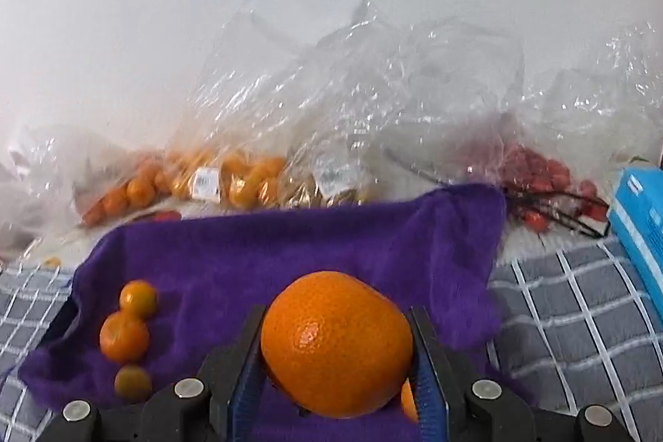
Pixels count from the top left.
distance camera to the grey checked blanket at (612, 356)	0.194 metres
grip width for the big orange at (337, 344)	0.041 metres
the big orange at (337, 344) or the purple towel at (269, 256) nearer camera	the big orange
